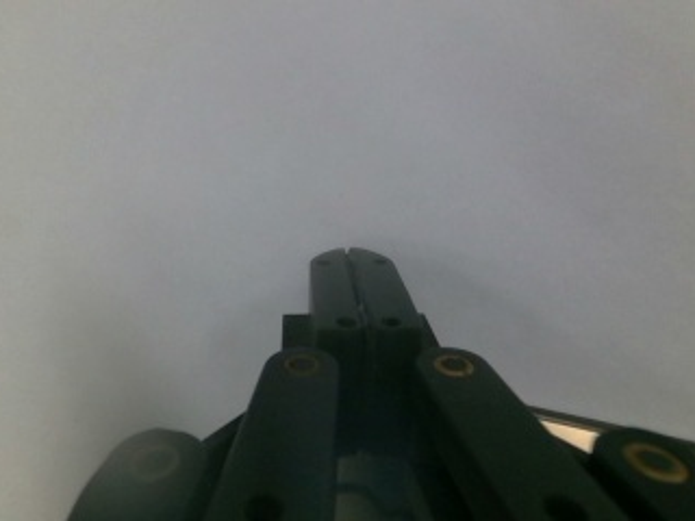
* **which farther the point at (x=163, y=33) or the point at (x=237, y=320):** point at (x=163, y=33)
* **which farther the point at (x=157, y=46) or the point at (x=322, y=244):** point at (x=157, y=46)
* **which farther the point at (x=74, y=22) or the point at (x=446, y=281):** point at (x=74, y=22)
* **the point at (x=689, y=430) distance from lens (cm):** 9.9
* **the point at (x=322, y=244) distance from the point at (x=157, y=46) (cm):** 8.3
